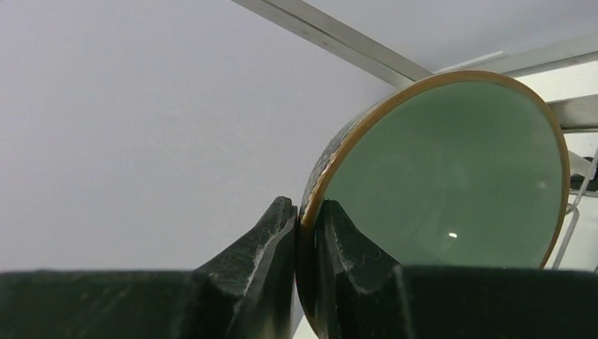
[request] Along the viewing direction, how far away is pixel x=118, y=151? No need to be exact.
[reply] 54 centimeters
[request] Along the viewing direction, how far away is pixel x=102, y=29? No need to be exact.
[reply] 52 centimeters
[request] Along the viewing direction, how far away is pixel x=244, y=178? No need to be exact.
[reply] 57 centimeters
[request] Along the viewing direction, how far away is pixel x=211, y=172? No need to be exact.
[reply] 56 centimeters
